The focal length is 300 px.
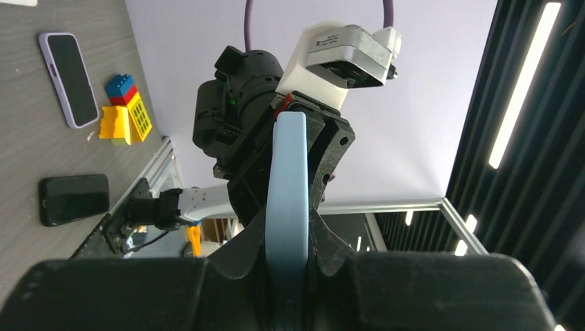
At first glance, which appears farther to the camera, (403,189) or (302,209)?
(403,189)

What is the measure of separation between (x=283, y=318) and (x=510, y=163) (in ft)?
9.070

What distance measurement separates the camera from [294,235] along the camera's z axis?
80 mm

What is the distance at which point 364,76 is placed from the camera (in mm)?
195

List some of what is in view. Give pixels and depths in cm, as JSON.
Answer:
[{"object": "purple-cased phone", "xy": [68, 79], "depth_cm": 49.0}]

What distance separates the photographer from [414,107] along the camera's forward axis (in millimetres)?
893

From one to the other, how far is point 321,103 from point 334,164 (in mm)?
47

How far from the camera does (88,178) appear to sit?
0.531m

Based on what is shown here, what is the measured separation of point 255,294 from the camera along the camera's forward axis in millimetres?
64

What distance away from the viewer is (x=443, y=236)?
3.495 metres

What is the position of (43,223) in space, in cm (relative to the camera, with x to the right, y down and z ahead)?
(-37.4, 8.5, 44.2)

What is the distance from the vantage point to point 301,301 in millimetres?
82

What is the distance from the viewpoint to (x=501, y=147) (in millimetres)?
2329

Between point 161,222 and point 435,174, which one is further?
point 435,174

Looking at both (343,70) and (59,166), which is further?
(59,166)

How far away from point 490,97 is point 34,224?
2.957 m

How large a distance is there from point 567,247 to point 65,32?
260.0 centimetres

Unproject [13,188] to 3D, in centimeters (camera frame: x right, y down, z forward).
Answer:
(-37.7, 3.0, 39.8)
